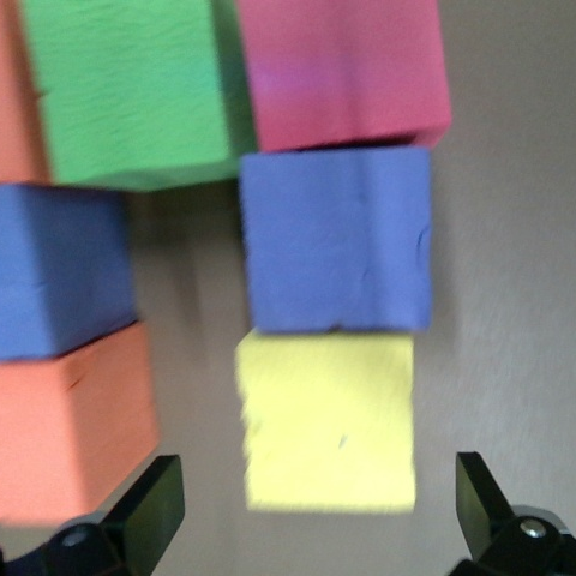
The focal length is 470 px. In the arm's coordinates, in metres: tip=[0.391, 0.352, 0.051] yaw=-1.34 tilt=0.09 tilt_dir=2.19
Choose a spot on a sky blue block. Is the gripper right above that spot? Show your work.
Sky blue block: at (48, 276)
Going straight down, the gripper lands at: (320, 458)
Offset right in the picture ≈ -0.099 m
Offset up in the picture ≈ 0.064 m
Picture right, in the arm's axes = (cos(yaw), sin(yaw)) = (cos(-1.34), sin(-1.34)) = (0.229, -0.973)
Picture up, in the arm's axes = (-sin(yaw), cos(yaw)) = (0.973, 0.229)
Move = offset right · picture right + offset up · picture up = -0.099 · (0.229, -0.973) + 0.064 · (0.973, 0.229) = (0.040, 0.111) m
Goal = tip + move = (0.391, 0.352) + (0.040, 0.111) = (0.431, 0.463) m
Length of the move = √(0.040² + 0.111²) = 0.118 m
Lined up (within 0.02 m)? 0.118 ≥ 0.02, so no
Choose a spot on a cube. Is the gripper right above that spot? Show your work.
Cube: at (346, 72)
Going straight down, the gripper lands at: (320, 458)
Offset right in the picture ≈ 0.010 m
Offset up in the picture ≈ 0.127 m
Picture right, in the arm's axes = (cos(yaw), sin(yaw)) = (cos(-1.34), sin(-1.34)) = (0.229, -0.973)
Picture up, in the arm's axes = (-sin(yaw), cos(yaw)) = (0.973, 0.229)
Move = offset right · picture right + offset up · picture up = 0.010 · (0.229, -0.973) + 0.127 · (0.973, 0.229) = (0.126, 0.019) m
Goal = tip + move = (0.391, 0.352) + (0.126, 0.019) = (0.517, 0.371) m
Length of the move = √(0.126² + 0.019²) = 0.127 m
Lined up (within 0.02 m)? 0.127 ≥ 0.02, so no
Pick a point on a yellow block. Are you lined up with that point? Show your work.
Yellow block: at (328, 396)
Going straight down, the gripper lands at: (320, 458)
Offset right in the picture ≈ 0.004 m
Offset up in the picture ≈ 0.025 m
Picture right, in the arm's axes = (cos(yaw), sin(yaw)) = (cos(-1.34), sin(-1.34)) = (0.229, -0.973)
Picture up, in the arm's axes = (-sin(yaw), cos(yaw)) = (0.973, 0.229)
Move = offset right · picture right + offset up · picture up = 0.004 · (0.229, -0.973) + 0.025 · (0.973, 0.229) = (0.025, 0.002) m
Goal = tip + move = (0.391, 0.352) + (0.025, 0.002) = (0.416, 0.354) m
Length of the move = √(0.025² + 0.002²) = 0.025 m
Lined up (within 0.02 m)? 0.025 ≥ 0.02, so no
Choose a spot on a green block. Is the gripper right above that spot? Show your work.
Green block: at (141, 78)
Going straight down, the gripper lands at: (320, 458)
Offset right in the picture ≈ -0.055 m
Offset up in the picture ≈ 0.128 m
Picture right, in the arm's axes = (cos(yaw), sin(yaw)) = (cos(-1.34), sin(-1.34)) = (0.229, -0.973)
Picture up, in the arm's axes = (-sin(yaw), cos(yaw)) = (0.973, 0.229)
Move = offset right · picture right + offset up · picture up = -0.055 · (0.229, -0.973) + 0.128 · (0.973, 0.229) = (0.112, 0.083) m
Goal = tip + move = (0.391, 0.352) + (0.112, 0.083) = (0.503, 0.435) m
Length of the move = √(0.112² + 0.083²) = 0.139 m
Lined up (within 0.02 m)? 0.139 ≥ 0.02, so no
